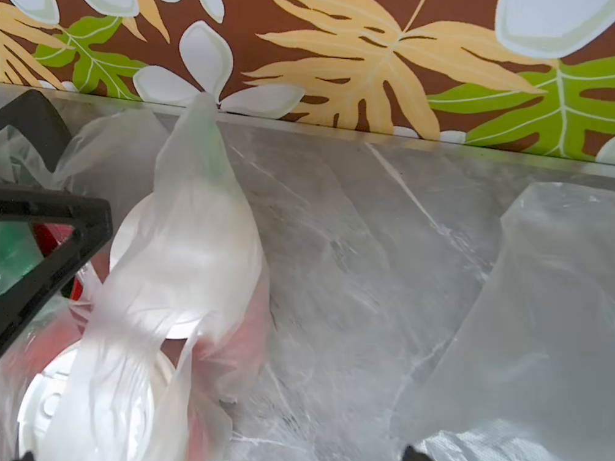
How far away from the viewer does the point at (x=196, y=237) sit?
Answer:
Approximately 22.3 cm.
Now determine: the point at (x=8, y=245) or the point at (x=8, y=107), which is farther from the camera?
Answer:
The point at (x=8, y=107).
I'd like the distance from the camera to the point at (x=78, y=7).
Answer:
Approximately 42.3 cm.
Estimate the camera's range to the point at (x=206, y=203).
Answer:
Approximately 23.1 cm.
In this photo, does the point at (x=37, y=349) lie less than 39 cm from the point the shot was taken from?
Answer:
Yes.
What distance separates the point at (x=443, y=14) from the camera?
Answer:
Approximately 37.1 cm.
